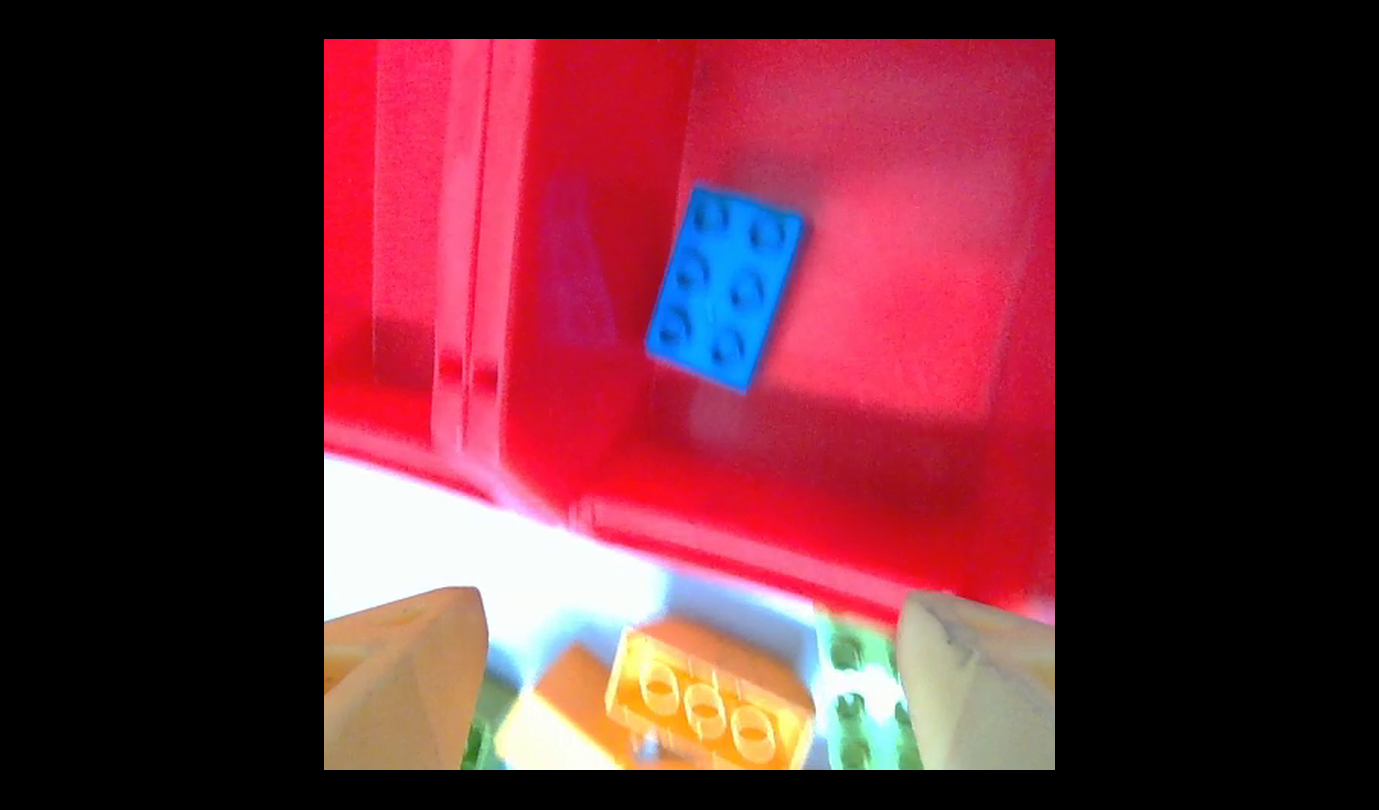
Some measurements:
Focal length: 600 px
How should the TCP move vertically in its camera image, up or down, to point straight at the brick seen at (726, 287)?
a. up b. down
a.
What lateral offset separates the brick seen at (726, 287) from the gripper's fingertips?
9 millimetres right
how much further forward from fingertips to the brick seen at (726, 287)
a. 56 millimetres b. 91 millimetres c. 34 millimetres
b.
